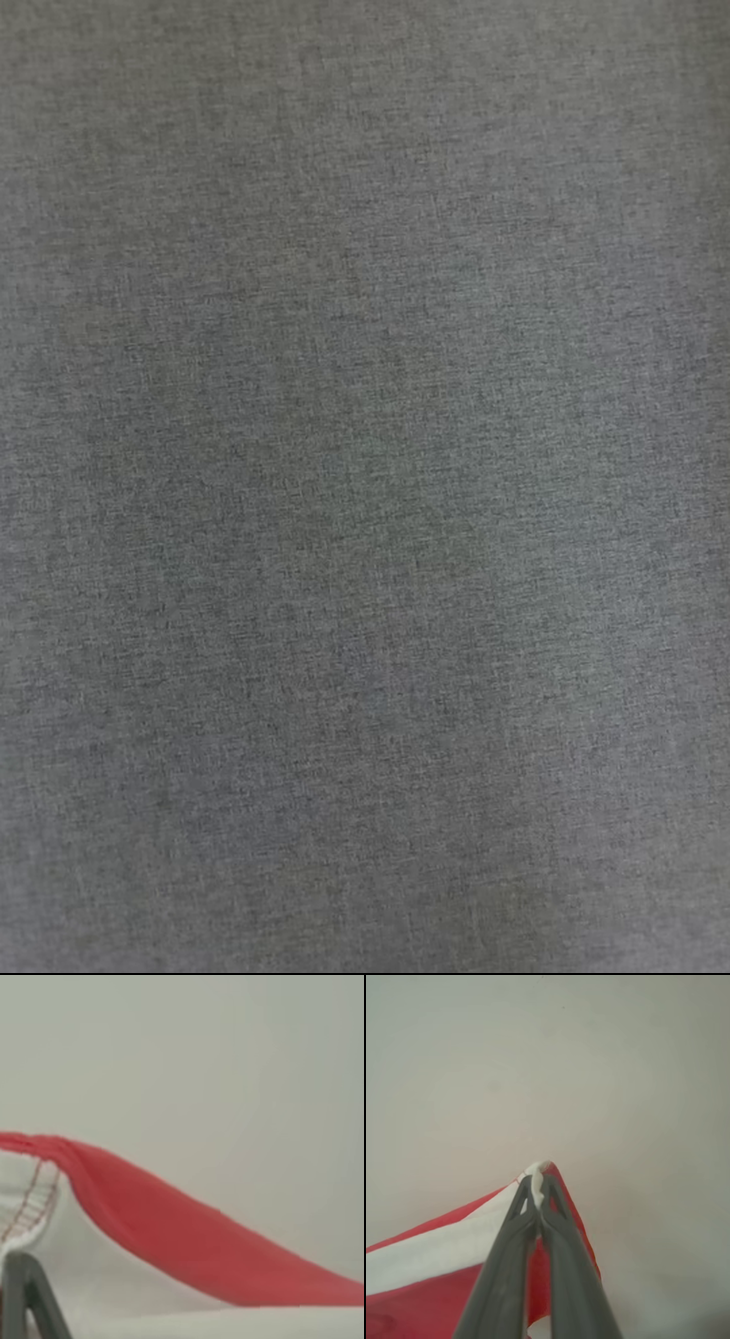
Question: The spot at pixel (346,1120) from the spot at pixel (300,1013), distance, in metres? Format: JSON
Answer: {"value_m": 0.074}

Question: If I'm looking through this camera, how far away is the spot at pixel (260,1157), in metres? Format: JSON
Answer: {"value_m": 0.405}

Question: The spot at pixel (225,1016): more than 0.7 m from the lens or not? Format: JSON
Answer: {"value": false}

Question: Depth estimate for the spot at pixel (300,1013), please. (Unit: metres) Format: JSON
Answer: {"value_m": 0.400}

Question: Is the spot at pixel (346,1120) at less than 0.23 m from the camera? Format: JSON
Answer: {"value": false}

